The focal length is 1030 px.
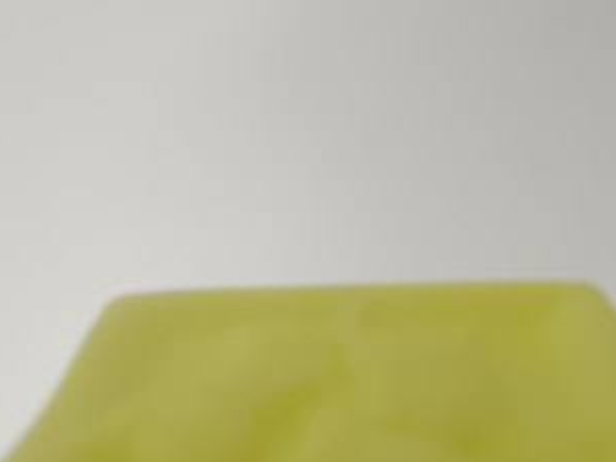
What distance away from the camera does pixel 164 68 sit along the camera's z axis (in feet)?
1.097

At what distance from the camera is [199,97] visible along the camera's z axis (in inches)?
13.23

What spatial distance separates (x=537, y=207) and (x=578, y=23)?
0.196 ft

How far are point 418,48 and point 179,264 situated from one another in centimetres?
10.7

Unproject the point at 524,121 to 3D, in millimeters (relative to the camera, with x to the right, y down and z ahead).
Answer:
(70, -35, 333)

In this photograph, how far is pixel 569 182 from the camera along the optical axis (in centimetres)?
33.7

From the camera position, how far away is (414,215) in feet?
1.122

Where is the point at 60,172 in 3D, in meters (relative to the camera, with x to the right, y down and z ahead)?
(-0.080, -0.019, 0.345)

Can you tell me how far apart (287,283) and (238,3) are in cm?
9.2

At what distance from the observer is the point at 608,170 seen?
0.335 meters

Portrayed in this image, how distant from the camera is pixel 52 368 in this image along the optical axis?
362mm

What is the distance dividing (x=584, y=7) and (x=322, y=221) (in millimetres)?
107

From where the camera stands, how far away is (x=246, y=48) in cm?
33.1

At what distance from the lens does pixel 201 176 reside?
34.2 centimetres

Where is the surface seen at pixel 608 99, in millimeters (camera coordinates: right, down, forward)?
(96, -42, 329)

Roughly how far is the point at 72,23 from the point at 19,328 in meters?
0.104

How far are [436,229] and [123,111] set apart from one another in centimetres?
10.8

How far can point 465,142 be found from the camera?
33.5cm
